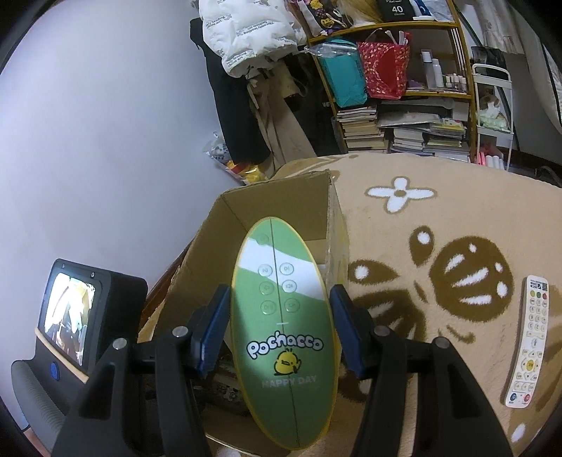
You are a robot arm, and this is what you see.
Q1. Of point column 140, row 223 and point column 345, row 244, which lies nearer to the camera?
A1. point column 345, row 244

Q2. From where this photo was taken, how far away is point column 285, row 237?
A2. 140 millimetres

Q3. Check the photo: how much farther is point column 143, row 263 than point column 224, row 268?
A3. 680 millimetres

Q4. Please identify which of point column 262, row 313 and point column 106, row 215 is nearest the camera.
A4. point column 262, row 313

